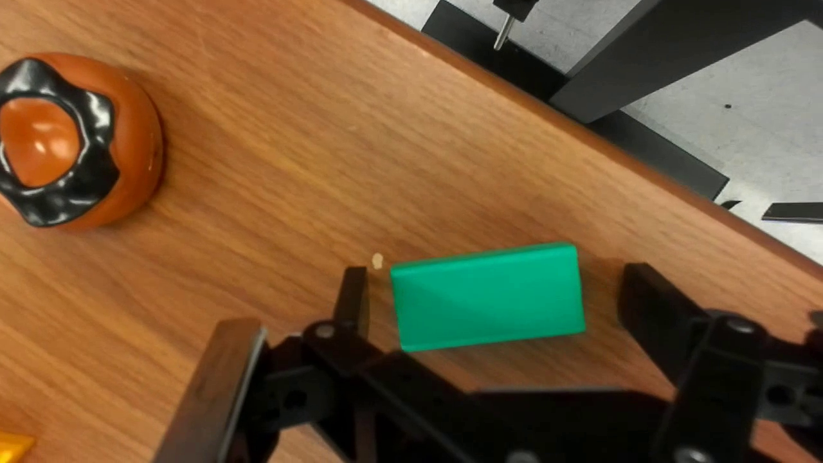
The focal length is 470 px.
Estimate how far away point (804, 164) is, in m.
0.935
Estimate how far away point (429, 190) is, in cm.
16.9
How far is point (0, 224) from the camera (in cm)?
18.6
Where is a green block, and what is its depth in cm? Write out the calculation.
Pixel: (492, 296)
Endpoints: (395, 308), (580, 286)
Size in pixels = sqrt((580 - 395)**2 + (308 - 286)**2) = 186 px
Physical size ~ 5.9 cm
Depth = focal length * physical size / size in pixels = 470 * 5.9 / 186 = 14.9 cm
